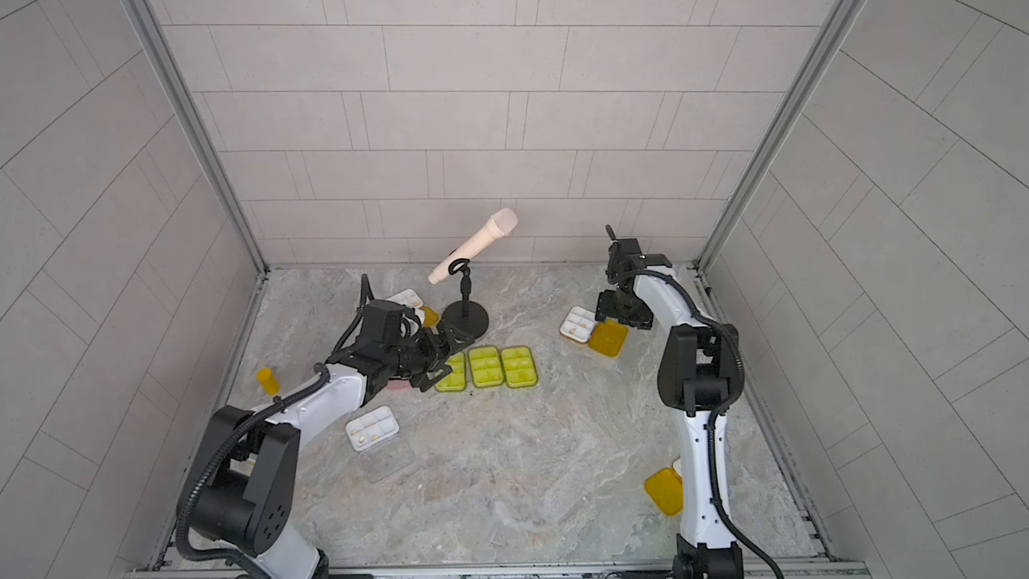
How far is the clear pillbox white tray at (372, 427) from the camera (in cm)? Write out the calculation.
Real size ~ 10.8 cm
Opposite edges: (345, 438), (398, 416)
Size in pixels = sqrt((398 - 345)**2 + (438 - 416)**2) = 57 px
Focal length ~ 470 px
Depth = focal length * real size / size in pixels = 470 * 10.8 / 57 = 89.1 cm
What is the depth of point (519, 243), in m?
1.232
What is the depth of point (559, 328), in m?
1.095
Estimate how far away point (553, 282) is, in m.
1.196
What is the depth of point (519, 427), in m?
0.944
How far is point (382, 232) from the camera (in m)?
1.191
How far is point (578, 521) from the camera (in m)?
0.826
